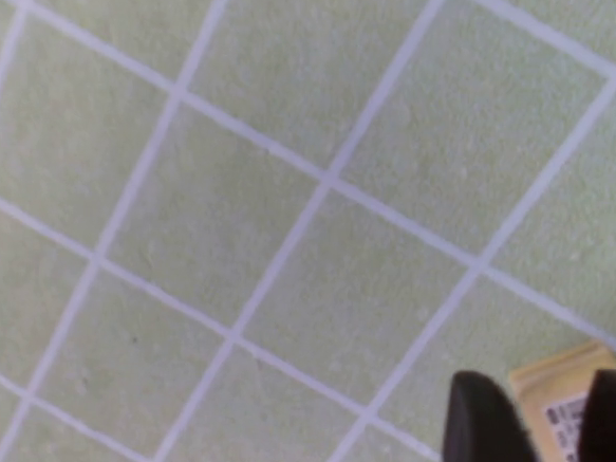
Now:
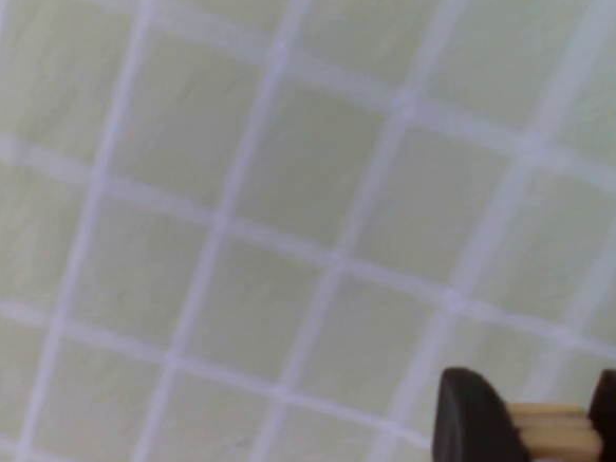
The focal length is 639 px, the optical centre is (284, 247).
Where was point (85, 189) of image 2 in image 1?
out of view
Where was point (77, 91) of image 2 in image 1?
out of view
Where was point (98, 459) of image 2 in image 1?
[313, 377]
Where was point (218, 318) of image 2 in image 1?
[554, 225]
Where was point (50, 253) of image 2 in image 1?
[340, 72]
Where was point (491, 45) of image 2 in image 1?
out of view
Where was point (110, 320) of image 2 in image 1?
[392, 192]
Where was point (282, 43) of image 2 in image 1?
out of view
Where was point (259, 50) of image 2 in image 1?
out of view
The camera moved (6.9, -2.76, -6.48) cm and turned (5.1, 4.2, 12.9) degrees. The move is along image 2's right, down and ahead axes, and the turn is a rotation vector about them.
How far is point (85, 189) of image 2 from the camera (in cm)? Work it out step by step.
Same point in image 1: out of view, so can't triangulate
Estimated depth ≈ 19.9 cm
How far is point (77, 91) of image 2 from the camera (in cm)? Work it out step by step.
Same point in image 1: out of view, so can't triangulate
Estimated depth ≈ 19.1 cm
